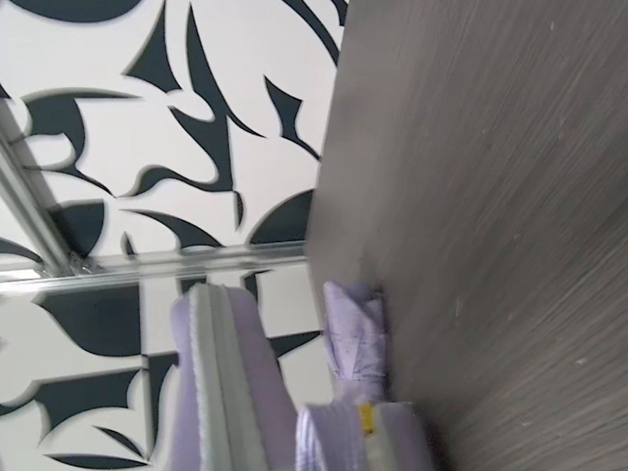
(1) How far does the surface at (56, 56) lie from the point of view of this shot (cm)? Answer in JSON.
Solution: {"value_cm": 55.2}
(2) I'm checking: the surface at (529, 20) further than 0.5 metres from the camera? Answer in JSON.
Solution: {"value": false}
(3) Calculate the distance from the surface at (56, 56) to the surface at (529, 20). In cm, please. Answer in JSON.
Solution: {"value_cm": 49.8}
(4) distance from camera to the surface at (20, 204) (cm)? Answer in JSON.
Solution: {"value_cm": 68.5}
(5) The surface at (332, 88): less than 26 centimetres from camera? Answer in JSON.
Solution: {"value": false}
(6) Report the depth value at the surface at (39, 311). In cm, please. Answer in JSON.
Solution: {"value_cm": 80.8}
